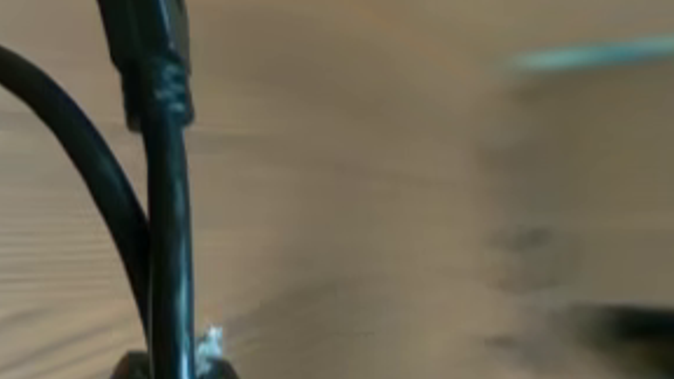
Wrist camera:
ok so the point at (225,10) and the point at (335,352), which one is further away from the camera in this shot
point at (335,352)
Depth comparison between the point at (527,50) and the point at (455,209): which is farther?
point at (527,50)
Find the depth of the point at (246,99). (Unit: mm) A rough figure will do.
452
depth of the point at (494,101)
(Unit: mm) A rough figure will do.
808
